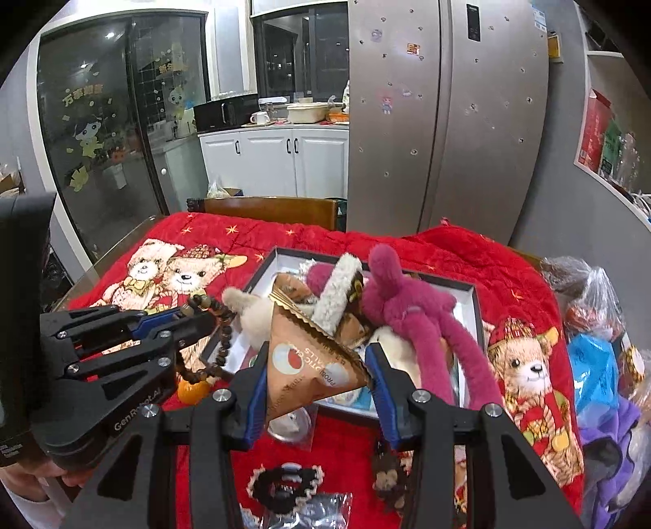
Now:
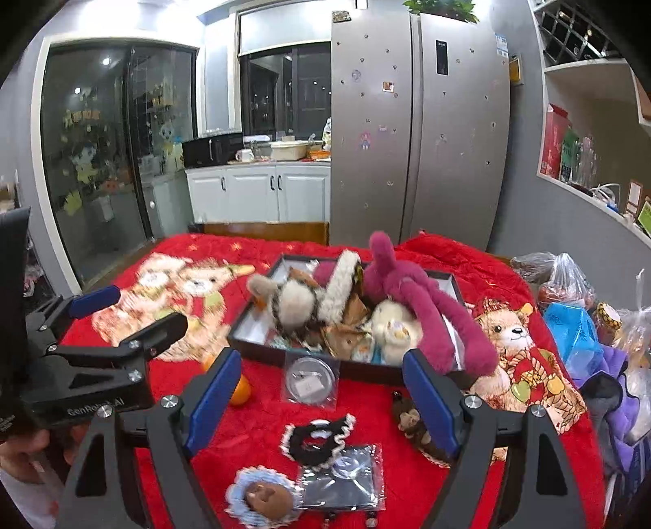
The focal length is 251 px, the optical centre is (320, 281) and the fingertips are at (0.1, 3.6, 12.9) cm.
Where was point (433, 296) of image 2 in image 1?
[443, 328]
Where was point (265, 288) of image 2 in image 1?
[239, 305]
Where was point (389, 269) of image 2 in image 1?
[392, 294]
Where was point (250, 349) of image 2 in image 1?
[225, 374]
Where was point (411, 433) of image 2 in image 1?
[384, 496]
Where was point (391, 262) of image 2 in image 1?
[394, 286]
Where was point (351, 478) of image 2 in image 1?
[314, 527]
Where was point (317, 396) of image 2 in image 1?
[292, 436]
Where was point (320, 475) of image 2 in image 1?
[285, 520]
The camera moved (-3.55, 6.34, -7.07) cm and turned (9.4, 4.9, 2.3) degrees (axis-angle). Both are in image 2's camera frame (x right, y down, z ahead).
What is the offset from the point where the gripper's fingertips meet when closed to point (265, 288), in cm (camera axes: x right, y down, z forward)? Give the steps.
Match in image 1: (239, 305)
Lens distortion: small
With the camera's turn undone = (239, 305) rotated by (-9.4, -4.9, -2.3) degrees = (213, 353)
Shift in y = 353 - 288 = 65 px
Pixels from centre = 353 - 281 = 72 px
Depth = (focal length * move down - pixels from centre * move ahead) / shift = (251 * 6.34 - 72 * (-7.07)) / 65 = (1591.34 - (-509.04)) / 65 = 2100.38 / 65 = 32.3 cm
Right of the camera ≈ -7.3 cm
Down from the camera ≈ 0.9 cm
Offset = (right, down, depth) - fingertips = (-7.3, 0.9, 32.3) - (0.1, 3.6, 12.9) = (-7.4, -2.7, 19.4) cm
Between the fingers? no
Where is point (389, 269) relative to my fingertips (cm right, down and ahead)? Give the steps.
Match in image 1: (392, 294)
Lens distortion: small
With the camera's turn undone = (392, 294) rotated by (-9.4, -4.9, -2.3) degrees = (372, 333)
Shift in y = 333 - 269 = 64 px
Pixels from centre = 333 - 281 = 52 px
Depth = (focal length * move down - pixels from centre * move ahead) / shift = (251 * 6.34 - 52 * (-7.07)) / 64 = (1591.34 - (-367.64)) / 64 = 1958.98 / 64 = 30.6 cm
Right of the camera ≈ 8.6 cm
Down from the camera ≈ -1.5 cm
Offset = (right, down, depth) - fingertips = (8.6, -1.5, 30.6) - (0.1, 3.6, 12.9) = (8.5, -5.1, 17.7) cm
Between the fingers? no
